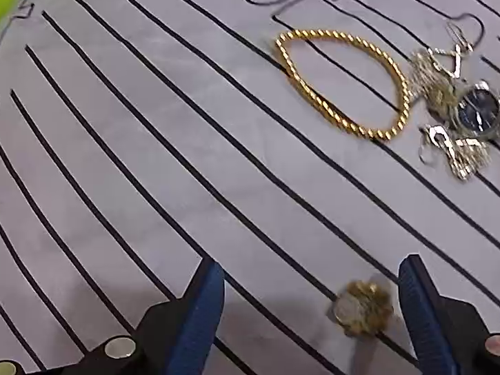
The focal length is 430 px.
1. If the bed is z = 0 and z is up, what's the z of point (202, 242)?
0.00 m
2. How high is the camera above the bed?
0.14 m
